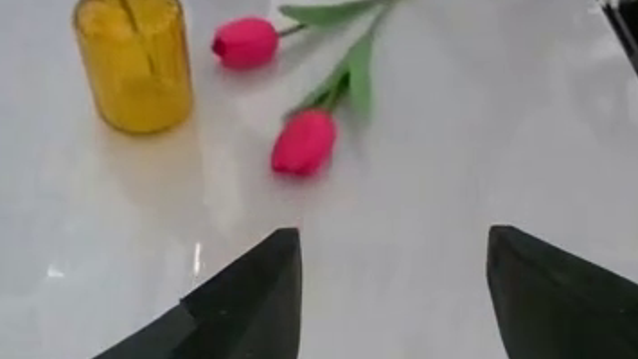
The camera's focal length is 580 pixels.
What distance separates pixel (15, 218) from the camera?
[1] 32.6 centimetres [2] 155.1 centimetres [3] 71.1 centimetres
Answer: 1
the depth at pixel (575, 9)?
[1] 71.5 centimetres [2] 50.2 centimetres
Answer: 2
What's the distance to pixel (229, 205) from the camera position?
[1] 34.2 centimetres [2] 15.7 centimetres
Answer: 1
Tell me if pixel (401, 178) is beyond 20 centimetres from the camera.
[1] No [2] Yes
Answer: 2
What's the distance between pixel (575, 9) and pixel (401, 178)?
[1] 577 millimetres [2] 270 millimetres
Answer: 2
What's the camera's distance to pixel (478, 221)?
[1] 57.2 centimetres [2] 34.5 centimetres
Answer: 2
